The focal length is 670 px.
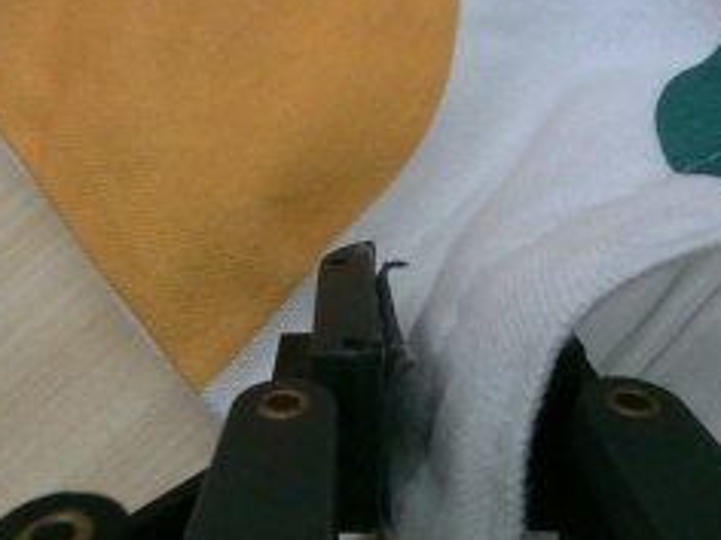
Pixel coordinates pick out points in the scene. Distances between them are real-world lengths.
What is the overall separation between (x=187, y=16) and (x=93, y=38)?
2.5 centimetres

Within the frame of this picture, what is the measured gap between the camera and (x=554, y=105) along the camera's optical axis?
13.1 centimetres

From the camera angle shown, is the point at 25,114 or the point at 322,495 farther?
the point at 25,114

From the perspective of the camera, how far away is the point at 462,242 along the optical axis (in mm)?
109

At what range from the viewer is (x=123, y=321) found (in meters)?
0.126

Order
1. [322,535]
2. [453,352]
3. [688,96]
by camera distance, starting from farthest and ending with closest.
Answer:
[688,96] → [453,352] → [322,535]

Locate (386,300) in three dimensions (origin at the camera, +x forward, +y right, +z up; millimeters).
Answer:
(92, 4, -4)

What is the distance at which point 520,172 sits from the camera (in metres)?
0.119

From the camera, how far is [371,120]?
0.133 metres

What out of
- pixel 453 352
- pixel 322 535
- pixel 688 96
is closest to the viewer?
pixel 322 535

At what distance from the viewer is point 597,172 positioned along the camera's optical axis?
11.0cm

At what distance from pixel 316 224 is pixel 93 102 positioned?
0.071m

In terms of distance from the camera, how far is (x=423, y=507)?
0.084 metres

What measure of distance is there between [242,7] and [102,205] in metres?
0.061

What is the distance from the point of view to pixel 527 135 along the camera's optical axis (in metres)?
0.128

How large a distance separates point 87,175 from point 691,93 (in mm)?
125

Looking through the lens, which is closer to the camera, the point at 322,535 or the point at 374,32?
the point at 322,535

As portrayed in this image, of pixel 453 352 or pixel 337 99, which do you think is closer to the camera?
pixel 453 352

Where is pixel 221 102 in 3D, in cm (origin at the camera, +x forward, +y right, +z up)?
(14.9, -3.1, 3.8)

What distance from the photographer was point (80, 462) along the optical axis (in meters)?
0.124

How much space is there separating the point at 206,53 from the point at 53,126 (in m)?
0.040

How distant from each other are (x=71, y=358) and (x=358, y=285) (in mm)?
74

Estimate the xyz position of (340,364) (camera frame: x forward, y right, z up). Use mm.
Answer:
(75, -2, -11)
